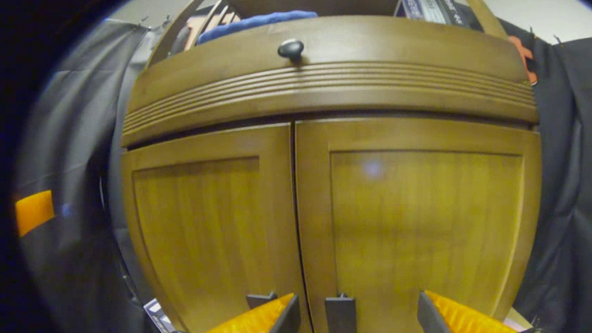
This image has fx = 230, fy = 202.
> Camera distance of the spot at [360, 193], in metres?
About 0.187 m.
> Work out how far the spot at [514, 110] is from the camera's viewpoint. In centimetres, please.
Looks like 14.3 cm.
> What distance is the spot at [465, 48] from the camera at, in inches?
The camera is 6.3 in from the spot at [465, 48].
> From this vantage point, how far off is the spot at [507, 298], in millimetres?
It's roughly 137 mm from the lens.
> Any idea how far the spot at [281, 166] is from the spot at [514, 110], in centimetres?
Close to 24.5 cm.
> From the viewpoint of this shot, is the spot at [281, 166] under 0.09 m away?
Nope
